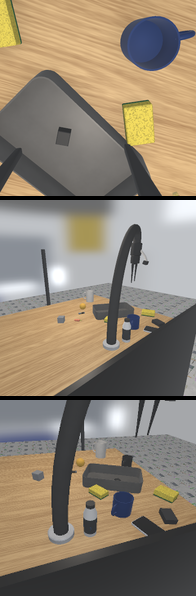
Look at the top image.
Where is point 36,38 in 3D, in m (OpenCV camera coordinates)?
(-0.114, -0.110, 0.384)

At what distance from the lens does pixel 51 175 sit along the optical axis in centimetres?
47.6

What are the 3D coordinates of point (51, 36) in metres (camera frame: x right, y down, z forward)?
(-0.086, -0.113, 0.384)

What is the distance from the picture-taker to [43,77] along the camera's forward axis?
346 mm

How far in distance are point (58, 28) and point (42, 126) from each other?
19.9cm

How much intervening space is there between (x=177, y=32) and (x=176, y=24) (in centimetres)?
8.1

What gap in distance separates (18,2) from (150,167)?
43.7cm

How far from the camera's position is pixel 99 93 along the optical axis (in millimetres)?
423

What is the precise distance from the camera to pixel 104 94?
1.390ft

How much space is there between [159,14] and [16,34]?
0.26 metres

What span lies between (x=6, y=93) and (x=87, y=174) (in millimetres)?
252

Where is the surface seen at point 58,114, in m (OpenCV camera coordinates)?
(-0.081, 0.034, 0.430)

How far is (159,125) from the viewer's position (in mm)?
451

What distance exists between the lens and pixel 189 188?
0.51 meters

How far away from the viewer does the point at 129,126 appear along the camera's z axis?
0.42m

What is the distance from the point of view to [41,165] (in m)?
0.47

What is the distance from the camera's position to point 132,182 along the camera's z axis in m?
0.46
